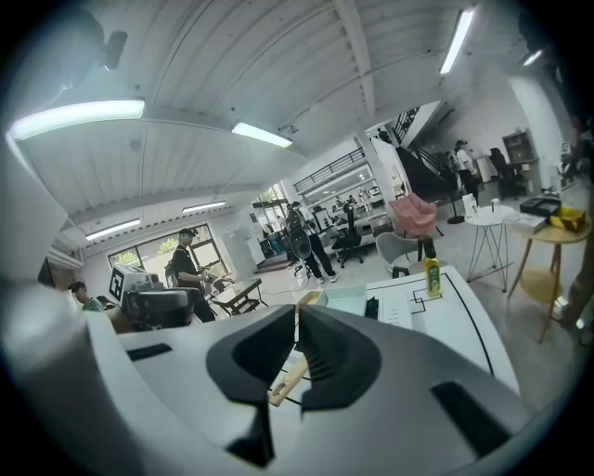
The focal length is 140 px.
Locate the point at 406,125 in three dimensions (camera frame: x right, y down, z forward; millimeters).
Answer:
(4702, -4649, 4113)

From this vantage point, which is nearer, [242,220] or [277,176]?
[277,176]

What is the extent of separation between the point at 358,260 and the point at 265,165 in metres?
3.124

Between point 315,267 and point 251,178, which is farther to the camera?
point 251,178

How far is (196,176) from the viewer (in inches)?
92.40

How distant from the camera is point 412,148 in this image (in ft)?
14.427

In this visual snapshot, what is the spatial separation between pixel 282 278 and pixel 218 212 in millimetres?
3334

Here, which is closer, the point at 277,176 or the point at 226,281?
the point at 226,281

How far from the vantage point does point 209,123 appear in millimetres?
1265

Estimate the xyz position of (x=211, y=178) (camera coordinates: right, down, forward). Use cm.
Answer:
(-190.9, -125.5, 272.9)

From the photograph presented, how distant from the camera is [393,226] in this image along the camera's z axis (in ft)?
8.228

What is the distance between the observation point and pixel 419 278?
17.88 inches

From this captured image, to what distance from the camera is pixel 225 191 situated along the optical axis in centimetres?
340.8

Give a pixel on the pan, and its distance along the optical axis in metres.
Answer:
(344,299), 0.423 metres

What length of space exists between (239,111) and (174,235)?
4.247 m

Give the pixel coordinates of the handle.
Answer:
(288,379)

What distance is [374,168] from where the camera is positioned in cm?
263.7

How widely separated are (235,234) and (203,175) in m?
2.717

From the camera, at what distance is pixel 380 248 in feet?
3.532
